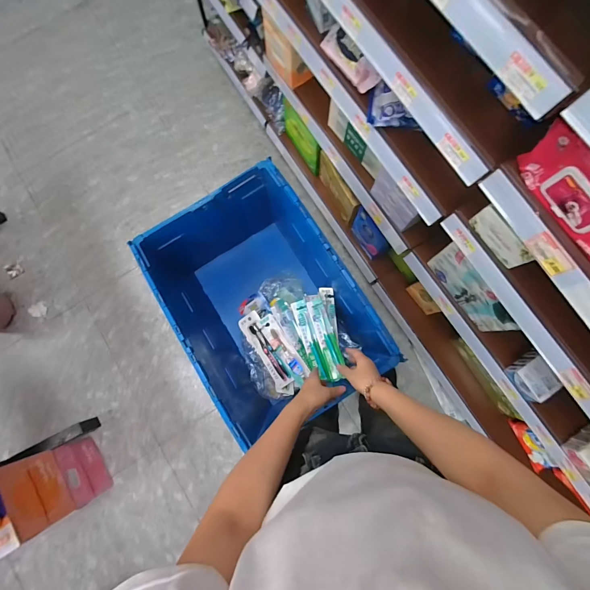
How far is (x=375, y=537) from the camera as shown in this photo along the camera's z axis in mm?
234

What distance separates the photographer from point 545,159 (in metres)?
0.470

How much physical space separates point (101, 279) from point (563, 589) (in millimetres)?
1781

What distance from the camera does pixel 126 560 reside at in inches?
52.53

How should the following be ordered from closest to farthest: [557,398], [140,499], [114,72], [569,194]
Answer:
1. [569,194]
2. [557,398]
3. [140,499]
4. [114,72]

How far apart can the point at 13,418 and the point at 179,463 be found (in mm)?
832

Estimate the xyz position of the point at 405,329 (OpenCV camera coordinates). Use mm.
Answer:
(472, 145, 1310)

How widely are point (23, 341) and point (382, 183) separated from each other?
177.8 centimetres

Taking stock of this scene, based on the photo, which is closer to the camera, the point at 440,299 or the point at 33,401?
the point at 440,299

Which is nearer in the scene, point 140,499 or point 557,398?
point 557,398

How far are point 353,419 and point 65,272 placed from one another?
163.1 centimetres

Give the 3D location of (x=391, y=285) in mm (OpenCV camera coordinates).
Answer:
(419, -41, 1328)

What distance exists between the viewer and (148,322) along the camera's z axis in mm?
1489

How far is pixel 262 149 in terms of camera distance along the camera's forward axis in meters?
1.575

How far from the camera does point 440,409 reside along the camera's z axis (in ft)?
4.480

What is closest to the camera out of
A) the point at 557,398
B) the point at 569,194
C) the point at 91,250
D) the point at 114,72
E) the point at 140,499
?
the point at 569,194

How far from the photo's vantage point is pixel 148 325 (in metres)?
1.484

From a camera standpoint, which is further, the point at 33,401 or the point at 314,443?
the point at 33,401

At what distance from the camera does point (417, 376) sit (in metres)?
1.409

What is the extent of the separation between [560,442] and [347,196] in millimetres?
1013

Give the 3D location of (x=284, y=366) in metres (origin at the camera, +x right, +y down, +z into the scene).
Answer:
(-0.031, 0.207, 0.882)

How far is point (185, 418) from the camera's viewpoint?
1.429 meters

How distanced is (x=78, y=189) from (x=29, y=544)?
1659 mm
